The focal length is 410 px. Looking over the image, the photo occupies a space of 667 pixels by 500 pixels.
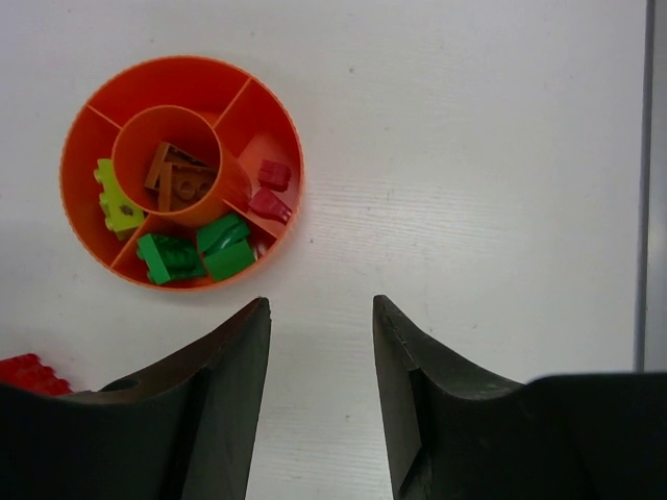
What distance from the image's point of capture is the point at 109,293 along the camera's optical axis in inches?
13.26

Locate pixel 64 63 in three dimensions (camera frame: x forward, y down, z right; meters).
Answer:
(0.348, -0.163, -0.232)

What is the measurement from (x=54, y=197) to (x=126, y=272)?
0.152 m

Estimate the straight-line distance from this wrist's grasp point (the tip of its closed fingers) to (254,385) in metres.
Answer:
0.038

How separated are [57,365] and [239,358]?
0.309 m

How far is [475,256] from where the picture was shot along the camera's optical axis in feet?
1.149

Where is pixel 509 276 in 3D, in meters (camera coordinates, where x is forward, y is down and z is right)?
(0.350, 0.020, 0.148)

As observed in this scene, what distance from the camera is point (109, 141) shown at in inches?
10.50

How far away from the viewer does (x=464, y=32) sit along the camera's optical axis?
36.4 centimetres

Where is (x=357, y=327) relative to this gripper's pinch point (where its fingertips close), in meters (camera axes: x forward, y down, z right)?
(0.193, 0.043, 0.024)

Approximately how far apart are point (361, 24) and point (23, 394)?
390 millimetres

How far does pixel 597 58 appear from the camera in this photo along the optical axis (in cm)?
36.7

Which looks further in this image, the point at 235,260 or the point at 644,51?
the point at 644,51

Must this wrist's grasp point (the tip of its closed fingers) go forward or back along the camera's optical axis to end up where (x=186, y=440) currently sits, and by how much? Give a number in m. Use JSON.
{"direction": "back", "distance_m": 0.079}

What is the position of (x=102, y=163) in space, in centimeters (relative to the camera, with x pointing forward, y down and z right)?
(25.3, -5.6, -14.5)

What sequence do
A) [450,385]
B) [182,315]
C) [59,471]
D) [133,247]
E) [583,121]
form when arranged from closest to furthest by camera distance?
[59,471]
[450,385]
[133,247]
[182,315]
[583,121]

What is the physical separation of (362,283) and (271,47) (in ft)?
0.719

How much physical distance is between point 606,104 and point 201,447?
428 millimetres

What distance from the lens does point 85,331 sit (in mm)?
334

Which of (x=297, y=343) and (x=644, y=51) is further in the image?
(x=644, y=51)

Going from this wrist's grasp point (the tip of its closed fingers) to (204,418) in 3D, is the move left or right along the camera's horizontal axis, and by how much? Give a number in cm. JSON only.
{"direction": "left", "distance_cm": 2.0}

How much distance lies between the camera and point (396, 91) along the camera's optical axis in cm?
35.8

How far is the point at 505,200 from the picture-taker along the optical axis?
0.355 meters

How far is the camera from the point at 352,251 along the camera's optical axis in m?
0.347

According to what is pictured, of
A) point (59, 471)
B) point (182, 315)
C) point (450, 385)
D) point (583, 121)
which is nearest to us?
point (59, 471)

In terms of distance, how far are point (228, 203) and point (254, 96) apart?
75 mm

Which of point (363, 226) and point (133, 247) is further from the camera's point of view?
point (363, 226)
